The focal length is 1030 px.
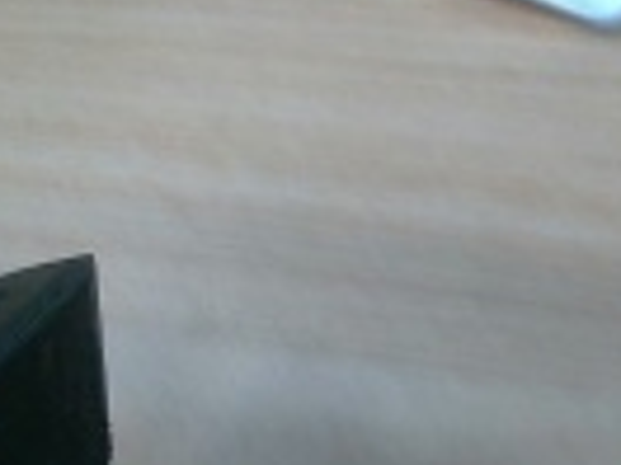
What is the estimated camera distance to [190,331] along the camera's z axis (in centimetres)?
12.6

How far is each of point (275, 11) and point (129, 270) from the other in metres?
0.047

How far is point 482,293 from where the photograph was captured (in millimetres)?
122

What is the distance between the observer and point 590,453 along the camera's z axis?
10.9cm

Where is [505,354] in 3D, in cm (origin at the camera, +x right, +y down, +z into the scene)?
(2.3, 1.4, 11.7)

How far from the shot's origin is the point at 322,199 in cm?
13.4

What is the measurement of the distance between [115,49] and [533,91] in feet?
0.203

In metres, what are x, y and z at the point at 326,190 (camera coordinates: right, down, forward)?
(0.002, -0.005, 0.135)

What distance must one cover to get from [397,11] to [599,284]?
54 mm

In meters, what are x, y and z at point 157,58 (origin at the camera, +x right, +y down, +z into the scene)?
(-0.022, -0.025, 0.153)

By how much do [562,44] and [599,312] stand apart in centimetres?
4.4

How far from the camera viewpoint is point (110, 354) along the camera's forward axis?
0.126 m

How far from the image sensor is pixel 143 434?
0.119 metres

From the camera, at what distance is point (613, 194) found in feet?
0.419

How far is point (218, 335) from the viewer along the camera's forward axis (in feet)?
0.409

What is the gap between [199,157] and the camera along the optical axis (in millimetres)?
141
